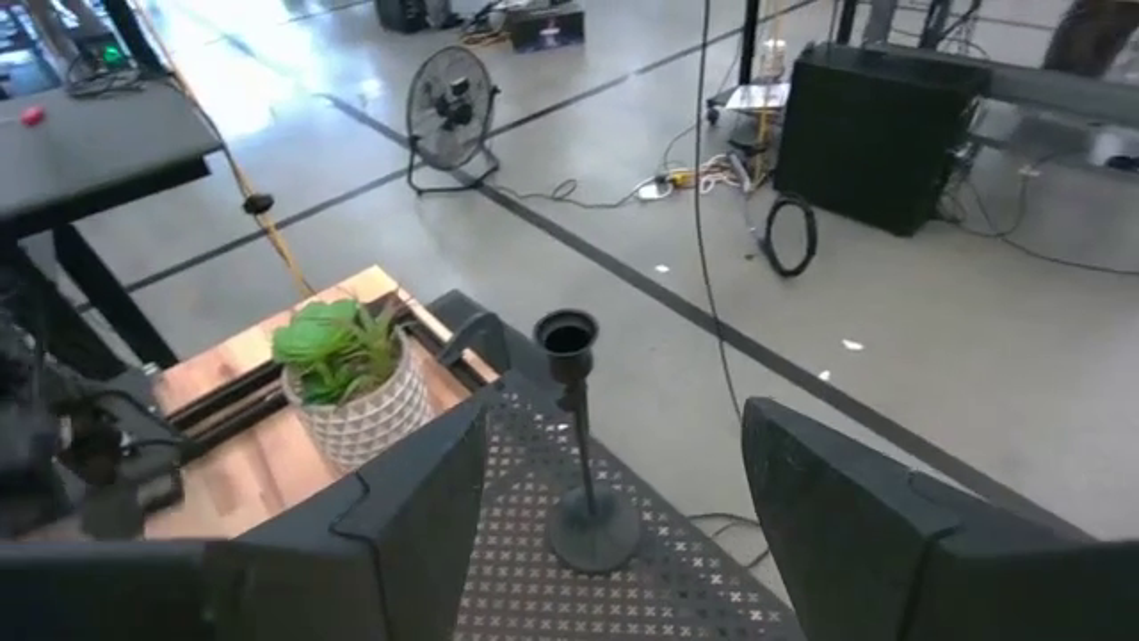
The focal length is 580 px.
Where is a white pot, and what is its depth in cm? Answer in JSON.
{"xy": [353, 428], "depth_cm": 56.6}
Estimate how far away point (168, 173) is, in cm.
99.6
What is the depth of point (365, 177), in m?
2.927
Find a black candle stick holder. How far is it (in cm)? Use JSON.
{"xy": [591, 524], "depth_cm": 41.4}
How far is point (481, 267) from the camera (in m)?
2.334
